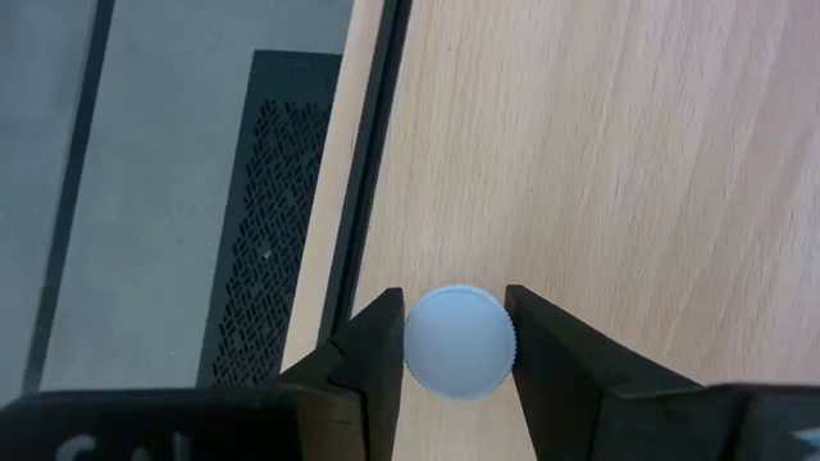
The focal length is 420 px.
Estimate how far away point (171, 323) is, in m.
1.16
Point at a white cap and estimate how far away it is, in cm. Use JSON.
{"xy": [459, 333], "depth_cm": 9.3}
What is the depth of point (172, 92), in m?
1.21
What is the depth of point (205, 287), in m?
1.14
